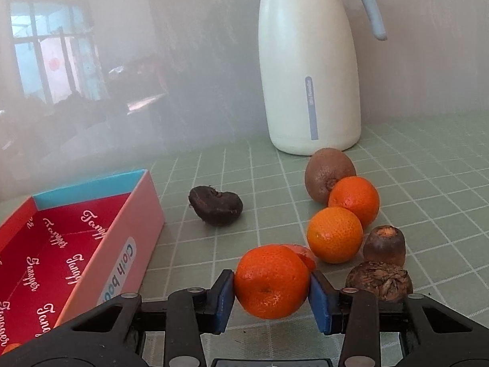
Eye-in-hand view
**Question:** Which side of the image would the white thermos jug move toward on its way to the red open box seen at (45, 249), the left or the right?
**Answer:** Left

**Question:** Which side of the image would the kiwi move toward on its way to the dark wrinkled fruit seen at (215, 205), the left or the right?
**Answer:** Left

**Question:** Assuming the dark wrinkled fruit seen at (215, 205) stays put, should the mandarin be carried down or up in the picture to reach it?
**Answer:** Up

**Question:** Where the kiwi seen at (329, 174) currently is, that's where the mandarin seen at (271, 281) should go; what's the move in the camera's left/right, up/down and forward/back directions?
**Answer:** Right by 0.047 m, up by 0.057 m and forward by 0.123 m

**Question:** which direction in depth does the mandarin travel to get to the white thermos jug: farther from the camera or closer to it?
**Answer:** Farther

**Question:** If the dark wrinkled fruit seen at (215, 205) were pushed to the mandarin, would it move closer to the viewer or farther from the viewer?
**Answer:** Closer

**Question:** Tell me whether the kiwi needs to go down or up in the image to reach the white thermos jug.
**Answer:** Up

